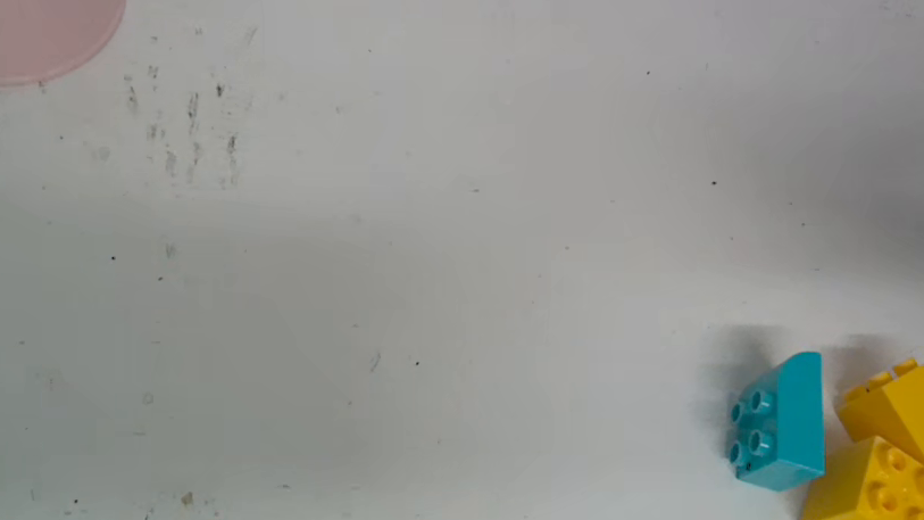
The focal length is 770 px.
In the robot's view, is the teal brick at (781, 428) narrower than 2 cm? True or false? false
Vertically in the image, from the tipped yellow brick at (918, 409) to the studs-up yellow brick at (876, 504): up or down? down
From the studs-up yellow brick at (876, 504), in which camera directions and by how much does the teal brick at (781, 428) lie? Left/right, up/down, forward/back please. Use cm. Round it. Count left and down and forward as positive. 3, -2, 2
